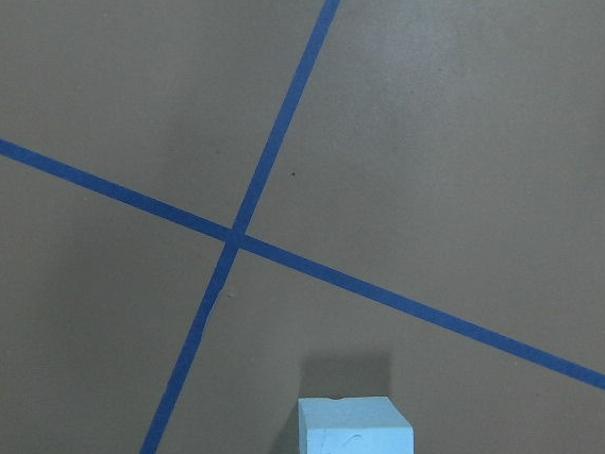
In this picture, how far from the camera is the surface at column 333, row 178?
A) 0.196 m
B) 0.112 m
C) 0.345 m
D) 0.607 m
C

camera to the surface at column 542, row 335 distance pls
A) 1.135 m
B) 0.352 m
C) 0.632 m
B

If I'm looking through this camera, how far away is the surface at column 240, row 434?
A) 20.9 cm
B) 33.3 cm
B

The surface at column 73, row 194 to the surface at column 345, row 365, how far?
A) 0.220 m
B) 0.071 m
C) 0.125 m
A

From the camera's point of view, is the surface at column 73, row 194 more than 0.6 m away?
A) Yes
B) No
B

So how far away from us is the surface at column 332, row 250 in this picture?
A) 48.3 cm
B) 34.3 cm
B

